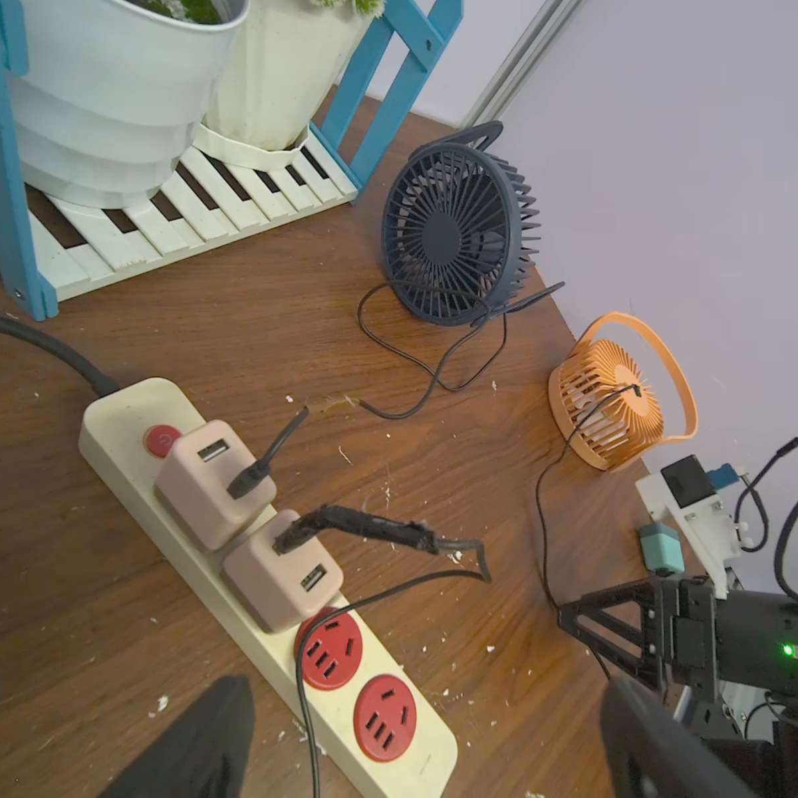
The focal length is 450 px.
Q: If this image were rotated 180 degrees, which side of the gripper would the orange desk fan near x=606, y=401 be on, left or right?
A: left
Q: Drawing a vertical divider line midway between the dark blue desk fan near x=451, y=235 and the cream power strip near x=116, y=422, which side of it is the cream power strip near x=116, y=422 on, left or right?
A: left
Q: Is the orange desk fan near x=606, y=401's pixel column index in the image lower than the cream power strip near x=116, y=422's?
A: no
